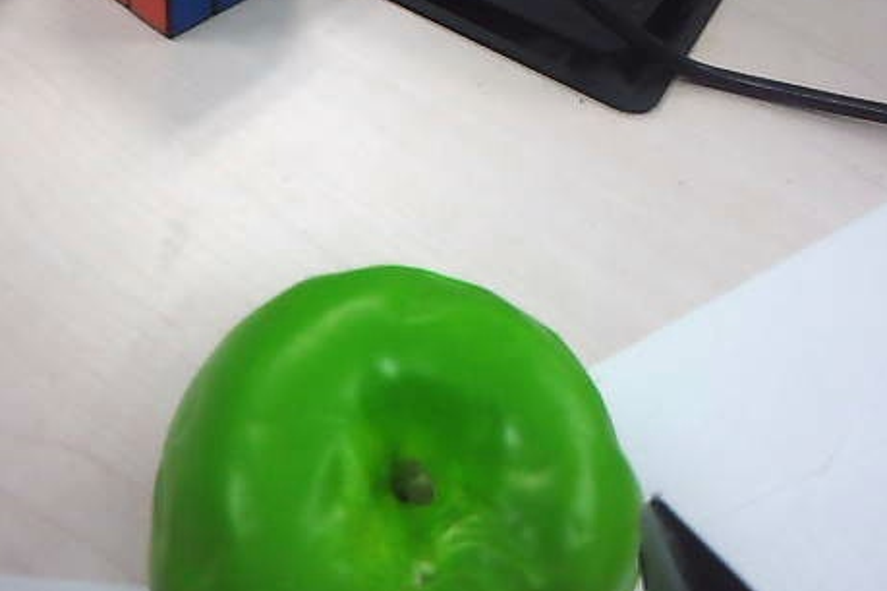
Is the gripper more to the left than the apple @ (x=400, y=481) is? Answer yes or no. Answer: yes
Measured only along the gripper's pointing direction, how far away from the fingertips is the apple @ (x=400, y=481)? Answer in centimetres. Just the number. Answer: 2
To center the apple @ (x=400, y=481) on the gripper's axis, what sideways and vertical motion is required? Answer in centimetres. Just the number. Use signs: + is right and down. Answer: 1, 2
